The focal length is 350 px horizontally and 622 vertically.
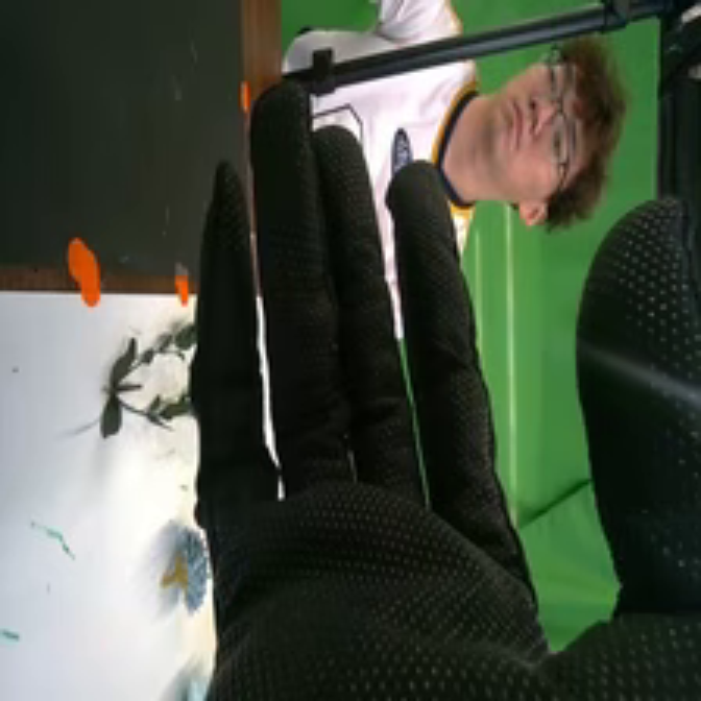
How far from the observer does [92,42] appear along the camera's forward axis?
7.81 inches

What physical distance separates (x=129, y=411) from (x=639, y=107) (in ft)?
4.960

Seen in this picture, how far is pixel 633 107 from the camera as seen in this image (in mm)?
1160

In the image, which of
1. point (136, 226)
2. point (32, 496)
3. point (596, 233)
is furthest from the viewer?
point (596, 233)

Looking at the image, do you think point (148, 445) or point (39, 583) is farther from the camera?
point (148, 445)

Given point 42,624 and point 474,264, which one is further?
point 474,264

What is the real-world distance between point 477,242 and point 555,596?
751 millimetres

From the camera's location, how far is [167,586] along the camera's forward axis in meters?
0.239

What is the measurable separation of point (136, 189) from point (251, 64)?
0.737ft

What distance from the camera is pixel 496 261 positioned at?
48.87 inches

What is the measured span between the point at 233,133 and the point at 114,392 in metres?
0.206

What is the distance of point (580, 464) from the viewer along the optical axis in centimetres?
121.6

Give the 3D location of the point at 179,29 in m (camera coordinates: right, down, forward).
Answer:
(-0.137, -0.141, 0.277)

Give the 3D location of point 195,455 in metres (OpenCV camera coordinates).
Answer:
(-0.124, 0.047, 0.276)

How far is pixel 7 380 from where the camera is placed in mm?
152

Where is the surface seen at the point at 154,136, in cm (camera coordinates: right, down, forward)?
(-13.9, -8.3, 24.5)

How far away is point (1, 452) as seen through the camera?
0.489 ft

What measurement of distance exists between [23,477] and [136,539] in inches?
2.71

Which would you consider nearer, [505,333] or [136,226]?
[136,226]

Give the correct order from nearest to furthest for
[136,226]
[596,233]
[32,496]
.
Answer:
[32,496] < [136,226] < [596,233]

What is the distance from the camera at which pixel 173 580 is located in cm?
24.5

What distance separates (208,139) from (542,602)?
136.7 centimetres

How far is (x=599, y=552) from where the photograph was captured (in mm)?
1205
